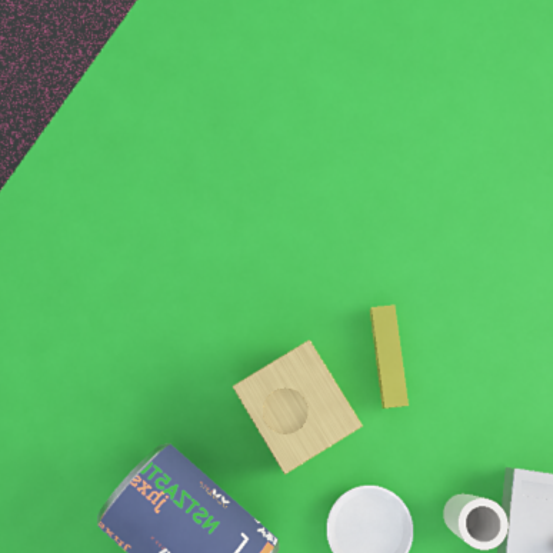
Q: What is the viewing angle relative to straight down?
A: 12 degrees
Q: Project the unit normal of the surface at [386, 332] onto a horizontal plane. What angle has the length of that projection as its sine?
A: 0 degrees
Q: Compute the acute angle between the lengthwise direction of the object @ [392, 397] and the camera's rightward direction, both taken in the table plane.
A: 84 degrees
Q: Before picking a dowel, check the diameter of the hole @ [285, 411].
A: 32 millimeters
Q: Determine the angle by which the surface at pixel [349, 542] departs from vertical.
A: 90 degrees
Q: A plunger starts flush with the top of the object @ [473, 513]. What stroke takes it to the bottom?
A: 54 millimeters
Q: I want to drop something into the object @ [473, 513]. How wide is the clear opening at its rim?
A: 24 millimeters
